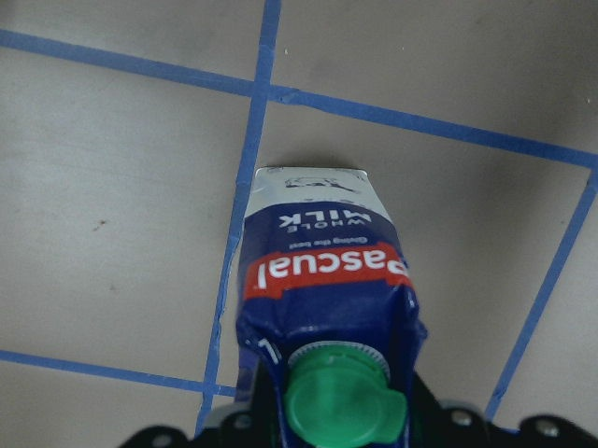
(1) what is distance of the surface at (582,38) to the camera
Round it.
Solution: 11 inches
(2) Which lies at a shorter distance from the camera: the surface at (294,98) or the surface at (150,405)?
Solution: The surface at (294,98)
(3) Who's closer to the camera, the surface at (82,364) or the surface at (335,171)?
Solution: The surface at (335,171)
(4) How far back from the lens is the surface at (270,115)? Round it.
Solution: 11 inches
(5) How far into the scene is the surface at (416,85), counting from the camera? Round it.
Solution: 11 inches
